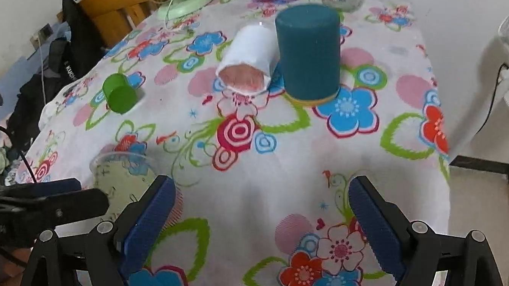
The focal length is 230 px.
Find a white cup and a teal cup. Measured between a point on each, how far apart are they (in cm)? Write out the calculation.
White cup: pixel (250, 62), depth ≈ 25.1 cm
Teal cup: pixel (308, 55), depth ≈ 21.3 cm
Gap in the image plane ≈ 5.7 cm
Depth gap = 25.1 - 21.3 = 3.8 cm
Straight-line distance = √(gap in the image plane² + depth gap²) = √(5.7² + 3.8²) = 6.9 cm
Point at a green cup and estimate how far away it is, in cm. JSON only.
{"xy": [119, 92], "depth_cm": 30.2}
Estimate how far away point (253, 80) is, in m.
0.283
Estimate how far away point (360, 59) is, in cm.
30.9
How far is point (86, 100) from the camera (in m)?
0.382
